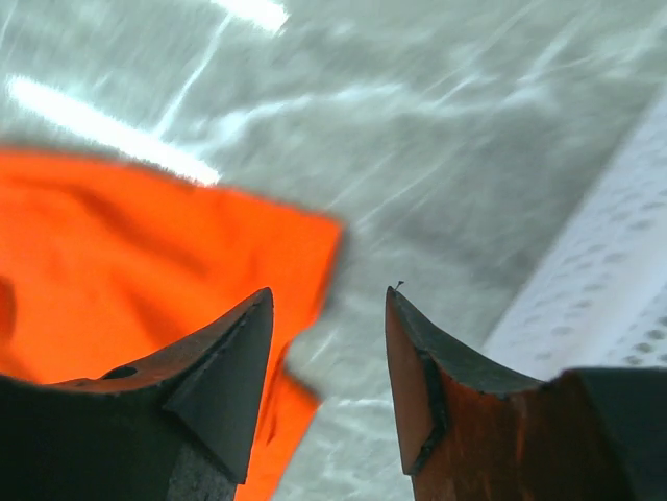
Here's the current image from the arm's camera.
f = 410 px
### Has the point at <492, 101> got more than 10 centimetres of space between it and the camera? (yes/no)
yes

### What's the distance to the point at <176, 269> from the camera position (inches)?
The point at <176, 269> sits about 8.8 inches away.

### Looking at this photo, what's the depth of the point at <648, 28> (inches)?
Around 6.7 inches.

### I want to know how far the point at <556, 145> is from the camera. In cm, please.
Estimated at 19.0 centimetres.

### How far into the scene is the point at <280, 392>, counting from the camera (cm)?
About 25.4 centimetres.

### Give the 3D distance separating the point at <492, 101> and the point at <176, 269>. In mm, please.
Just about 182 millimetres.

